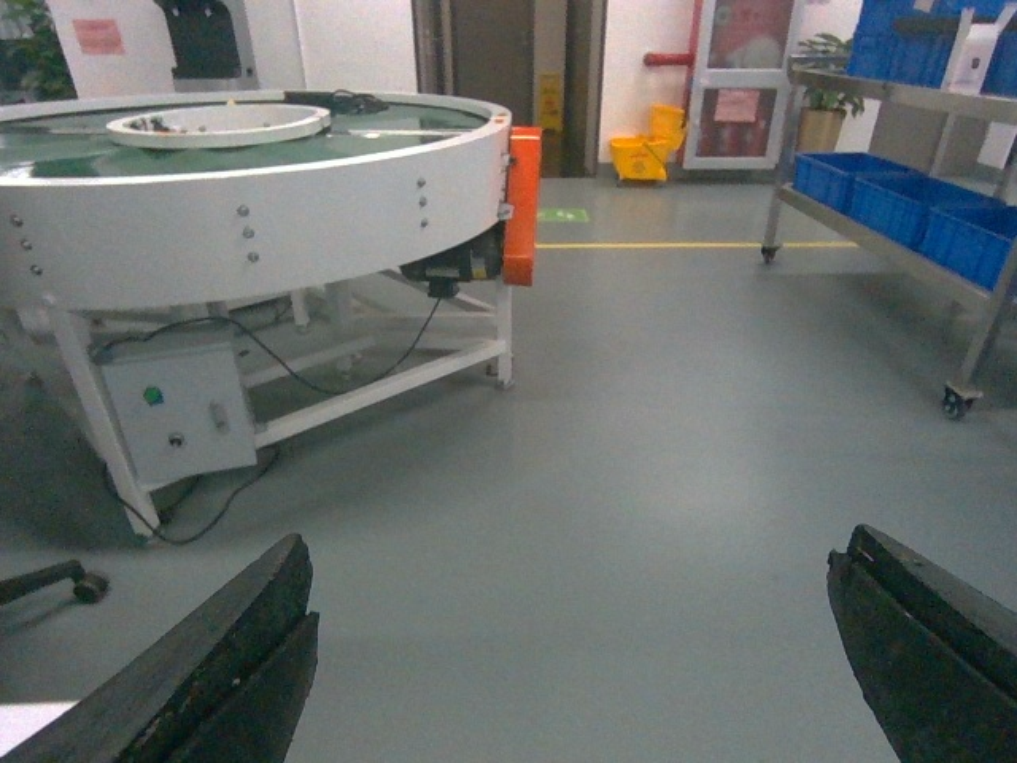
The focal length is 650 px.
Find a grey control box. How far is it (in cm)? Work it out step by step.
Pixel: (177, 414)
Opposite edges: (161, 336), (197, 475)
Apparent size = √((197 − 161)² + (475 − 336)²) = 144 px
True size ≈ 33.6 cm
Depth = focal length × true size ÷ apparent size = 650 × 33.6 ÷ 144 = 151.7 cm
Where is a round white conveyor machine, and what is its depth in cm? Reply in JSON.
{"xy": [256, 191], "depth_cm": 121.0}
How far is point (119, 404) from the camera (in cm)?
134.9
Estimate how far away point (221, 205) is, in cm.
119.2
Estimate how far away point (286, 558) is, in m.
0.092
